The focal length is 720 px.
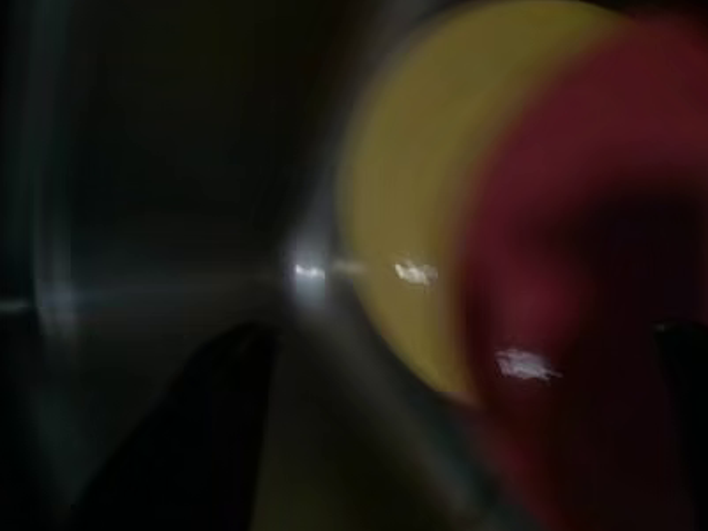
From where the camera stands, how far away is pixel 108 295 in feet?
1.484

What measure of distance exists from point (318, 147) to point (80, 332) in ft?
0.601

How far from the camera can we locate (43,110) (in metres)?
0.403

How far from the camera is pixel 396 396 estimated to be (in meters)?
0.451

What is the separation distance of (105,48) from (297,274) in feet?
0.615

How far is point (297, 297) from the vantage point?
49.7cm

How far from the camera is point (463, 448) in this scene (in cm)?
41.9

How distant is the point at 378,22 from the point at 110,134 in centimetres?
16.7

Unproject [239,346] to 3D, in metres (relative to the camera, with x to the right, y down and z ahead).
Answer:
(-0.015, 0.011, 0.099)

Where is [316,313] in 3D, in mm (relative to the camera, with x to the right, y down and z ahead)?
(-24, 32, 495)

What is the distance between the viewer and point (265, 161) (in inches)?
18.22

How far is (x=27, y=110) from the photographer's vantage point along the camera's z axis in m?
0.405

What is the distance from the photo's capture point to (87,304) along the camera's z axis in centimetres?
44.8

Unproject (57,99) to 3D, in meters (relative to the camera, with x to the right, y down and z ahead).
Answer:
(-0.158, -0.089, 0.399)

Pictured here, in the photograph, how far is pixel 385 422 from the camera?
444 mm
